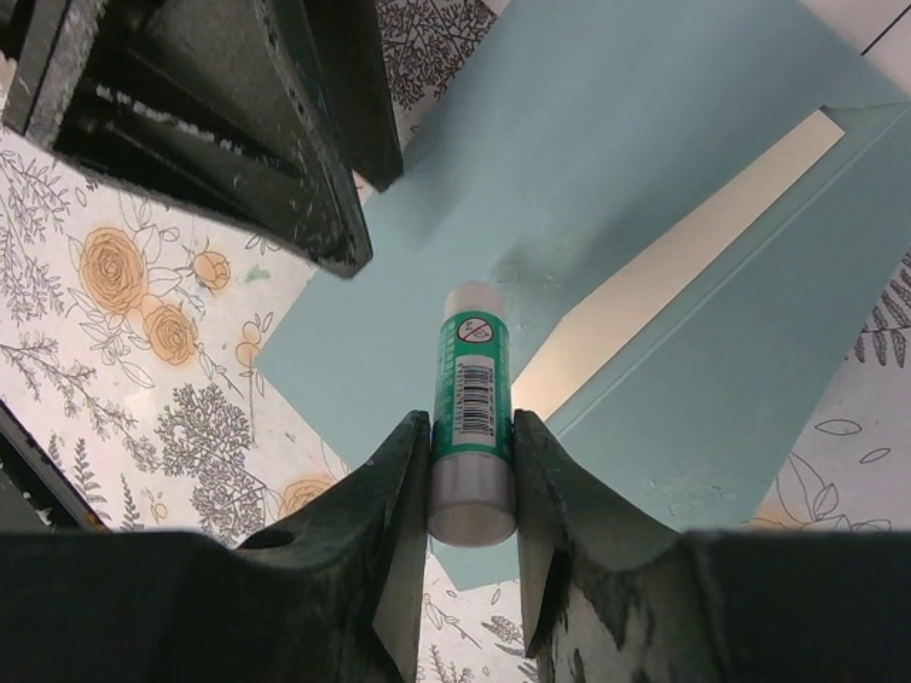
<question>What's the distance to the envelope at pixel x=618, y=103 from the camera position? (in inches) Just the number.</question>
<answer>7.6</answer>
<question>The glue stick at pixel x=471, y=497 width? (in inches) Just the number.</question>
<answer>0.7</answer>
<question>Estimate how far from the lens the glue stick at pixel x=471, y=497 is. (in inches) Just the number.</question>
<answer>4.9</answer>
